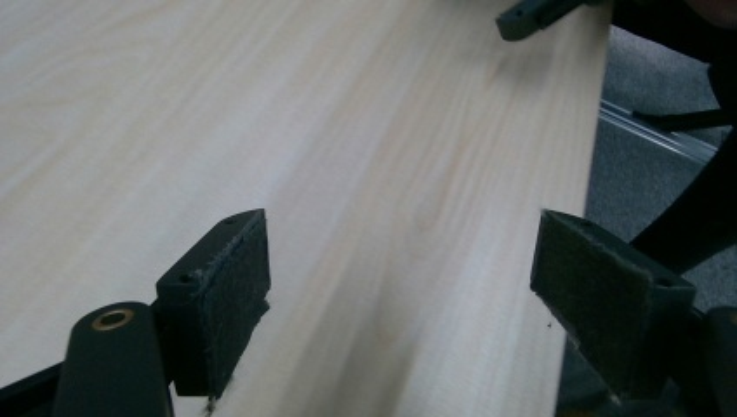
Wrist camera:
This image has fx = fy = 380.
Q: what is distance of the spot at (26, 125) to the camera
Answer in a sentence.
A: The spot at (26, 125) sits about 0.160 m away.
Q: distance from camera to the spot at (400, 197)? Tell me briefly.
A: Maybe 0.174 m.
Q: From the camera's point of view, is the spot at (148, 225) more than 0.07 m away? (yes/no)
A: yes
Q: Camera-to-spot at (371, 379) range? Answer in a sentence.
A: It's 0.137 m away.
Q: depth from camera for the spot at (670, 346)
Answer in a sentence.
A: That's 0.067 m.
